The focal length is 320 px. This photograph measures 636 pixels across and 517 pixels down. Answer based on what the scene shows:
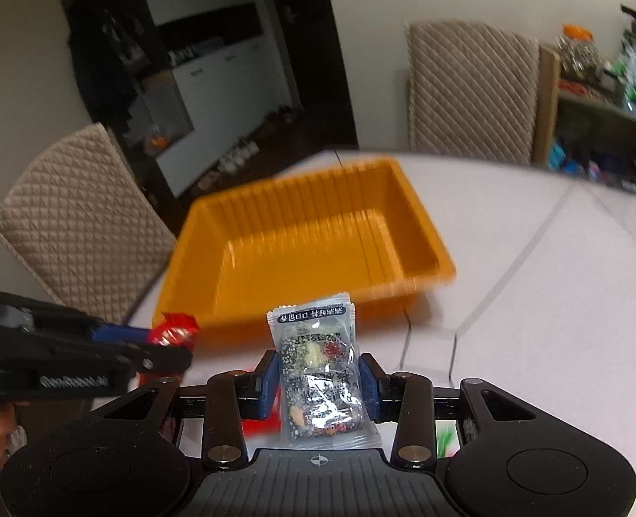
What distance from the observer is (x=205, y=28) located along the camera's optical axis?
1.958 m

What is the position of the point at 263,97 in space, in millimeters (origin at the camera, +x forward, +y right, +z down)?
(2679, -490, -1469)

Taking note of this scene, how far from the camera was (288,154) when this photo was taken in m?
2.337

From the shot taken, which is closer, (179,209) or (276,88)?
(179,209)

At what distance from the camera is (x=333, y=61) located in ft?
8.408

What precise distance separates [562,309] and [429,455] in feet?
1.001

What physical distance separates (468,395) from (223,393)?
0.220ft

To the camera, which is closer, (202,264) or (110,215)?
(202,264)

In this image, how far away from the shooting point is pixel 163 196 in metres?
2.105

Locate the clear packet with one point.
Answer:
(319, 372)

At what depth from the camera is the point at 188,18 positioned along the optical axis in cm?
176.9

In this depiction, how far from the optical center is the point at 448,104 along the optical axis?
3.033 feet

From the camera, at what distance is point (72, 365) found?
0.335 feet

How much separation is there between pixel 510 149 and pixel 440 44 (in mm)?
415

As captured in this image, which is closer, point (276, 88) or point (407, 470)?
point (407, 470)

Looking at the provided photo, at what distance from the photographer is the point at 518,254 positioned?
32.1 cm

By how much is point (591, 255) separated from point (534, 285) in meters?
0.114

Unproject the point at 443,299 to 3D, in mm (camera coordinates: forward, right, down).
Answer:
(301, 124, 39)
